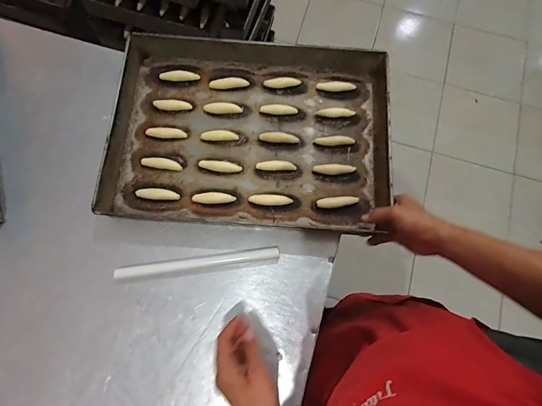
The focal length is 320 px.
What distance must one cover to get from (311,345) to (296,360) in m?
0.036

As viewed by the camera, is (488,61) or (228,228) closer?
(228,228)

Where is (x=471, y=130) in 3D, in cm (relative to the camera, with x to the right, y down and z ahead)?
(111.3, -40.5, 180.1)

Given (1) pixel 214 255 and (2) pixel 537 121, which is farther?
(2) pixel 537 121

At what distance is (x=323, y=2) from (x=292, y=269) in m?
1.933

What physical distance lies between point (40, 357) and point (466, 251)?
692 mm

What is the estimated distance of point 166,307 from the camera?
1.835 ft

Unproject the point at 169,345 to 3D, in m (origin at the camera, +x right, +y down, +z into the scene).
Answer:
(-0.169, 0.238, 0.540)

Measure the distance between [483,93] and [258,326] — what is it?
1.768 meters

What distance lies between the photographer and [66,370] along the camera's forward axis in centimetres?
52.9

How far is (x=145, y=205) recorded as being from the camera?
59.1 cm

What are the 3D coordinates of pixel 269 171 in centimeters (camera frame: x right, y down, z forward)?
(-0.4, -5.9, 61.8)

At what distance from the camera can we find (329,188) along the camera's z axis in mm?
617

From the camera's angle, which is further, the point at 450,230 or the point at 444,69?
the point at 444,69

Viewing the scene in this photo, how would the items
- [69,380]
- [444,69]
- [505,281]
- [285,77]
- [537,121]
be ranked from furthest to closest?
1. [444,69]
2. [537,121]
3. [285,77]
4. [69,380]
5. [505,281]

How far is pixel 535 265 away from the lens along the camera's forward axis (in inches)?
16.37

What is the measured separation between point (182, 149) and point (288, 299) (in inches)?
13.56

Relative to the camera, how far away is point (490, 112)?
5.502ft

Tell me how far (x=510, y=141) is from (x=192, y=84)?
1.729 m

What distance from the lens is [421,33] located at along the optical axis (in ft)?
6.023

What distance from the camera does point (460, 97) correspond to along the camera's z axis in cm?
172.2

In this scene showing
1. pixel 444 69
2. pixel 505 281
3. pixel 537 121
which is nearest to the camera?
pixel 505 281

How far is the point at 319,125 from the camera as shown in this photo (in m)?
0.648
